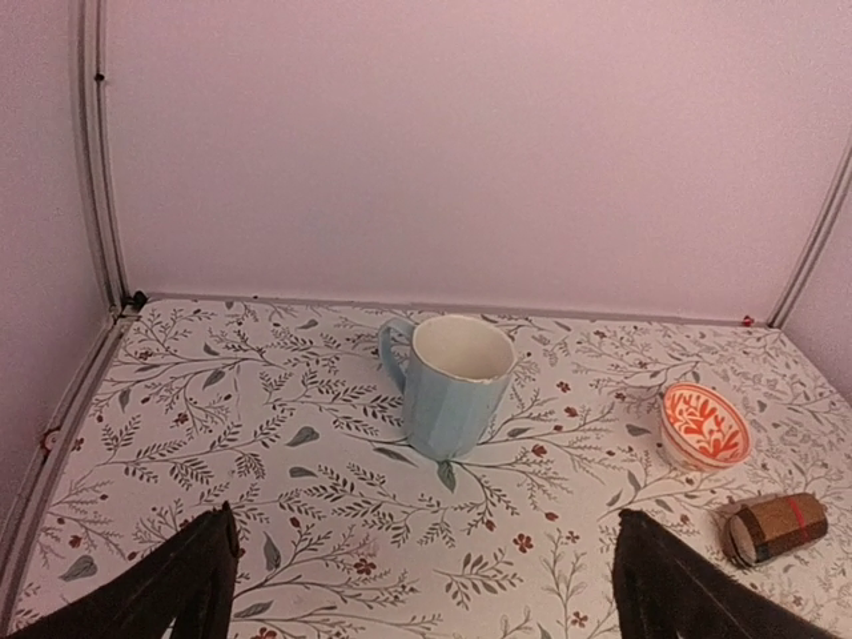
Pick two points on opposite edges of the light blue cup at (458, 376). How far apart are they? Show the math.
Real span: about 9.2 cm
Opposite edges: (403, 394), (515, 359)
Span in pixels = sqrt((515 - 403)^2 + (394 - 359)^2) = 117 px
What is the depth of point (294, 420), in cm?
40.3
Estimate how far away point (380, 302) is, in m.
0.601
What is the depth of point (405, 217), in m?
0.541
